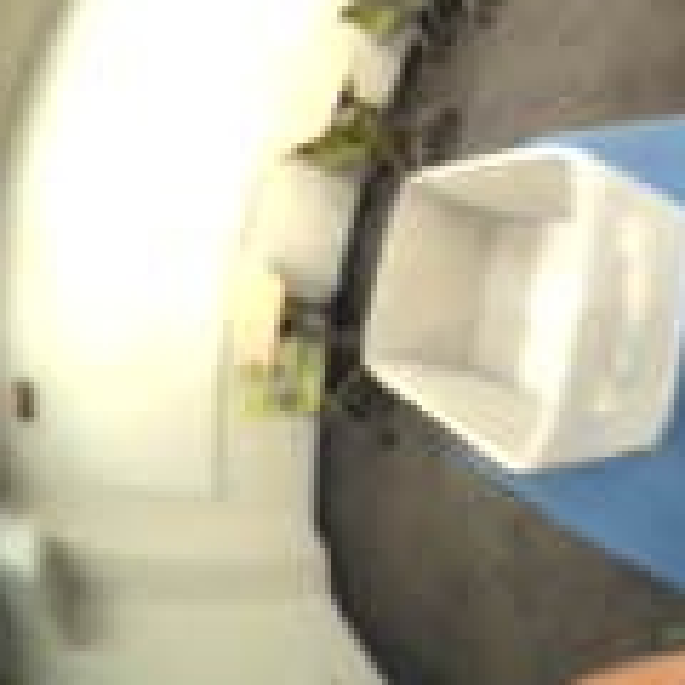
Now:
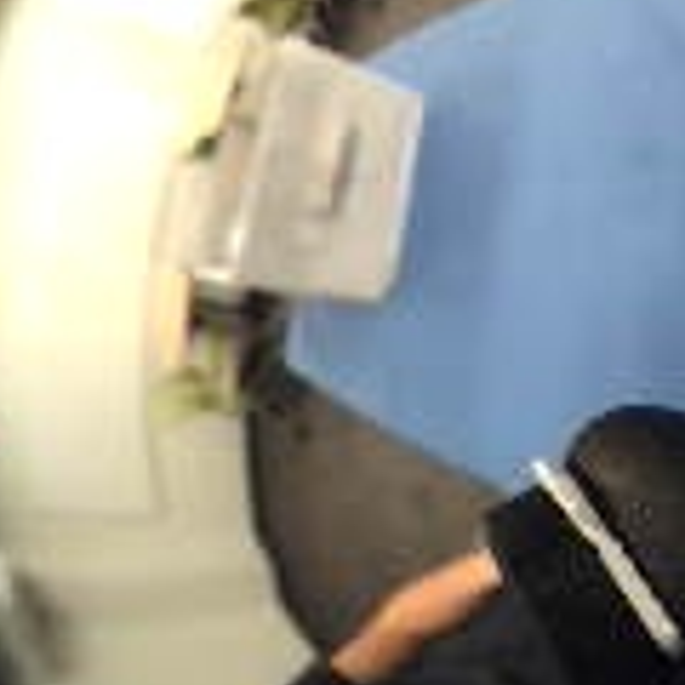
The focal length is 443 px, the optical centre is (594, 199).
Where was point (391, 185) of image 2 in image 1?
[667, 323]
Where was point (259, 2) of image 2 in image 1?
[361, 7]
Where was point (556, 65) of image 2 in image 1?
out of view
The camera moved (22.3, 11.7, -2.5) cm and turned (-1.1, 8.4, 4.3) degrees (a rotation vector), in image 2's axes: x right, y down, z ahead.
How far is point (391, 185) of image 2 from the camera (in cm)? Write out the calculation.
Match in image 1: (667, 323)
Lens distortion: too large to triangulate
Estimated depth ≈ 42.5 cm
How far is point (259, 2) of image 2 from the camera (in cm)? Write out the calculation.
Match in image 1: (361, 7)
Lens distortion: too large to triangulate
Estimated depth ≈ 212.3 cm
